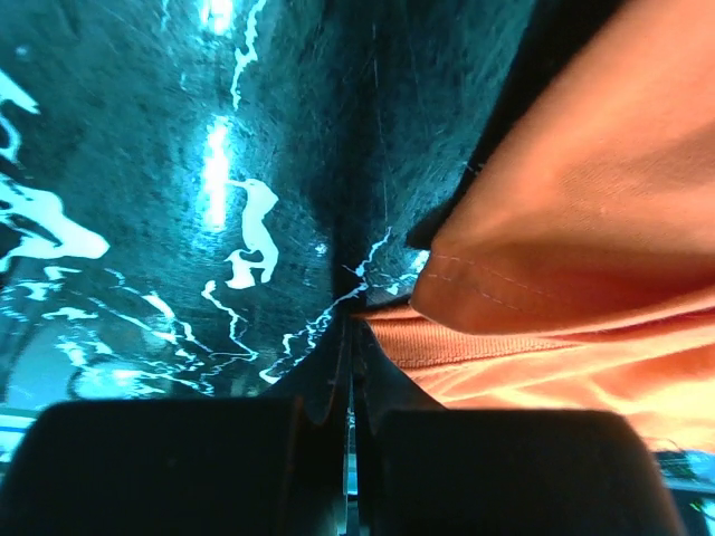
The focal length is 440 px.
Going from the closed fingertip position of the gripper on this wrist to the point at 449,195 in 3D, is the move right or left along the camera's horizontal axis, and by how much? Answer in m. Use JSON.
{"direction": "right", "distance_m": 0.021}

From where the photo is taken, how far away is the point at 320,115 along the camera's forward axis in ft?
0.253

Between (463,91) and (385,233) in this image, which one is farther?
(385,233)

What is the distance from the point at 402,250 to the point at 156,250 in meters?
0.067

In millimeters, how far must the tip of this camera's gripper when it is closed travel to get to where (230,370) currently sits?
91

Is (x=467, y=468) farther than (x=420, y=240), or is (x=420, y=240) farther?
(x=420, y=240)

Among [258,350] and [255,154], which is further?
[258,350]

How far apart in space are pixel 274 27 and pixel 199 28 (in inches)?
0.45

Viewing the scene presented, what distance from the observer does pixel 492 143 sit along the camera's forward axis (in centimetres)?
8.1

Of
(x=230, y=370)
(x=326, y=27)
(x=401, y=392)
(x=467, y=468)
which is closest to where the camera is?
(x=467, y=468)

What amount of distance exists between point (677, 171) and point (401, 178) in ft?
0.162

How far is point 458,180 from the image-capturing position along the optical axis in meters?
0.090

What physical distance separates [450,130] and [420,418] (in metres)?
0.059

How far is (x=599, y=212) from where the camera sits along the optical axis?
0.086 meters

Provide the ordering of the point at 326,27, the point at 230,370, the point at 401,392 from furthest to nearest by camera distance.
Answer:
the point at 230,370
the point at 401,392
the point at 326,27

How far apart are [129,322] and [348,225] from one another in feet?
0.358

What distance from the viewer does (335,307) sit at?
0.144m

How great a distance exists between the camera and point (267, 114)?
7.7cm

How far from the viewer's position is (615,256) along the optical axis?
0.092 m

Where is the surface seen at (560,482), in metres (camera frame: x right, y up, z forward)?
(0.014, -0.015, 0.030)

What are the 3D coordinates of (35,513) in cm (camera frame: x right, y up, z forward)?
(-2.2, -1.6, 2.9)

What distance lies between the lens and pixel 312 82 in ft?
0.234

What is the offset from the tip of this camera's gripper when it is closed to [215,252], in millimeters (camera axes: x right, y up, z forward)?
(-38, 25, -30)

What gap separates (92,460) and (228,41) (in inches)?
2.36

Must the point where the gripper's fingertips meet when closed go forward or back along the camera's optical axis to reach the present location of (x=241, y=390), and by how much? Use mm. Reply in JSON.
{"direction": "forward", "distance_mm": 94}

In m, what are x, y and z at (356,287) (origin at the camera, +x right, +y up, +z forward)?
(-0.001, -0.005, 0.131)

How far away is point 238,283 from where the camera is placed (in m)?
0.133
